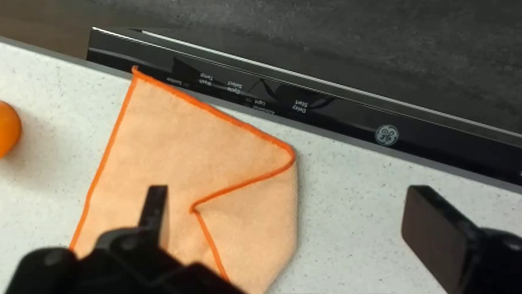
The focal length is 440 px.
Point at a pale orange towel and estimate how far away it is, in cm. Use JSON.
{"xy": [182, 147], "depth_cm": 40.2}
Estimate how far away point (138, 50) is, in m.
0.466
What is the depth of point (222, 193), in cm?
39.7
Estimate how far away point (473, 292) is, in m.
0.090
